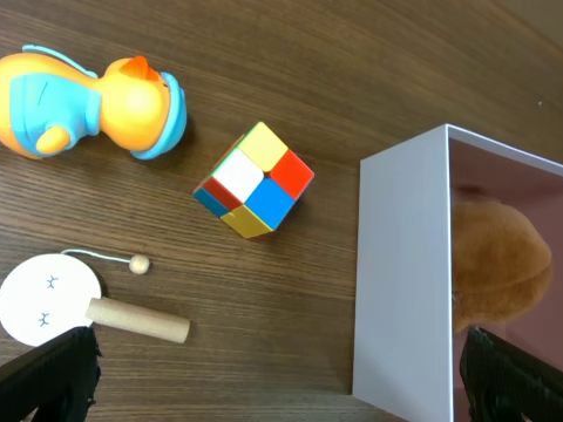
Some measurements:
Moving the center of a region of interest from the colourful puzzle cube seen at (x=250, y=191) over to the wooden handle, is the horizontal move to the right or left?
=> Left
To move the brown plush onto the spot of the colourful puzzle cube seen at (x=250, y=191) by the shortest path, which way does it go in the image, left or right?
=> Left
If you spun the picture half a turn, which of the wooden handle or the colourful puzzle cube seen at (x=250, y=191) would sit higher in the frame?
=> The wooden handle
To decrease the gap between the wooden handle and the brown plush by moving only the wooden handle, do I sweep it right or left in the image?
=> Right
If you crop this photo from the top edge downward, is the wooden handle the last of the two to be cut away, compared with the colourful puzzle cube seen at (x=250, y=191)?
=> Yes
